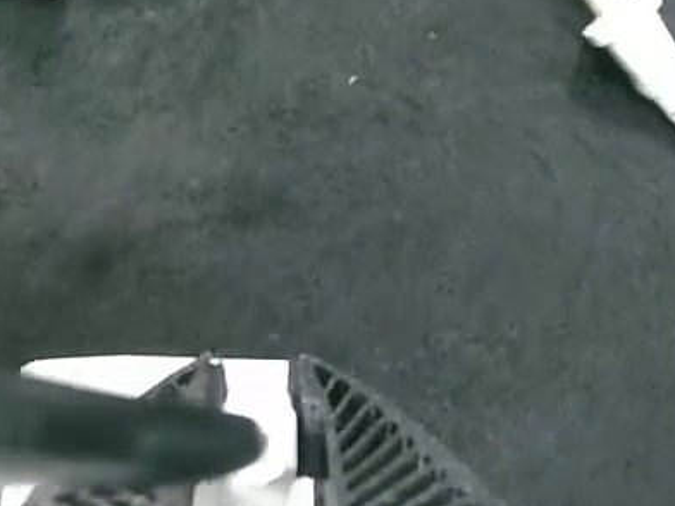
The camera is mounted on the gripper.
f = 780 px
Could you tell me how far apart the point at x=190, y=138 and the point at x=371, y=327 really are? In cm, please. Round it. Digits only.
5

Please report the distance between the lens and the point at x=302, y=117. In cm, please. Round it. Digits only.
17

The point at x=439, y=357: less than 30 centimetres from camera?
yes

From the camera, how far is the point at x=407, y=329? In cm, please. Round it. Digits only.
16

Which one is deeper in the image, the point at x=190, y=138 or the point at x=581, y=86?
point at x=581, y=86

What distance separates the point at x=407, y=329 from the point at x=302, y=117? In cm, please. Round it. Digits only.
5

